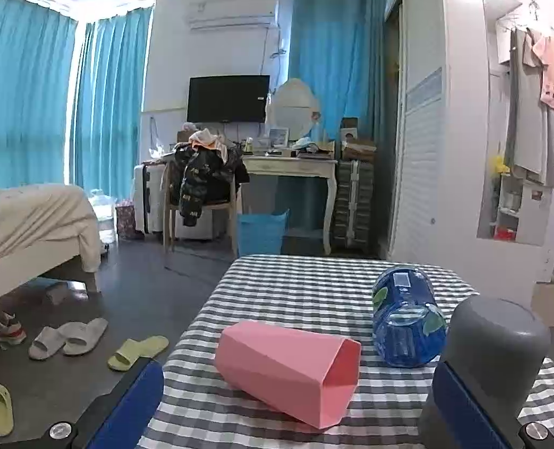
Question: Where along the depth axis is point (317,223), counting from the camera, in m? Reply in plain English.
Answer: Point (317,223) has a depth from the camera of 2.802 metres.

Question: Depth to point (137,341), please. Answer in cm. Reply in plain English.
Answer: Along the camera's viewing axis, point (137,341) is 111.2 centimetres out.

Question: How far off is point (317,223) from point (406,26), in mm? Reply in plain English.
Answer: From point (406,26) to point (317,223) it is 1758 millimetres.

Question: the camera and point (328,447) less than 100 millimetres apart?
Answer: no

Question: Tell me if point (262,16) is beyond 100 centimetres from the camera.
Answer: yes

